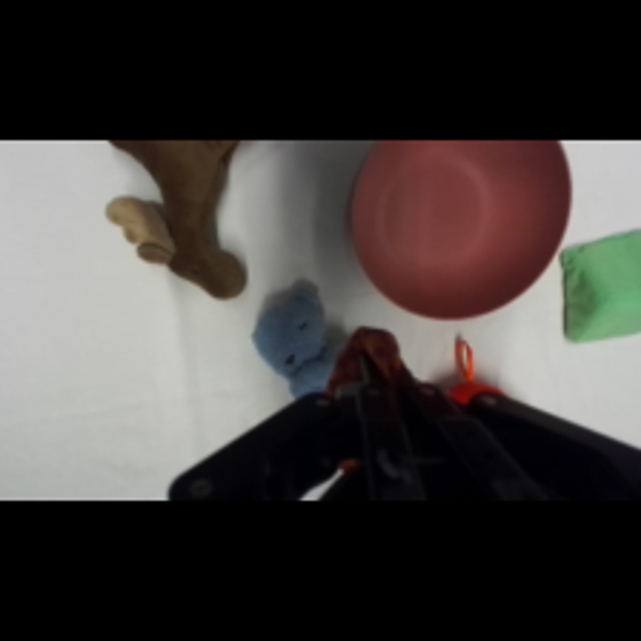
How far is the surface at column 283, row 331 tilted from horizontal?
28°

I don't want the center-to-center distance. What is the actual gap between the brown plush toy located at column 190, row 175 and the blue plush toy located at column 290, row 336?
29 millimeters

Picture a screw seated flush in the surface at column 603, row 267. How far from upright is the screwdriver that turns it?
45°

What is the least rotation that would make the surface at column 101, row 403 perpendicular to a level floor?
90°

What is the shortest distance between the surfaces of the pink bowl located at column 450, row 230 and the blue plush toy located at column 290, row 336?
52 millimeters

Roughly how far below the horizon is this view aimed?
77°

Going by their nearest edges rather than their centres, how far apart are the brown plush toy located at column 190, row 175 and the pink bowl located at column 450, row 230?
98 millimeters

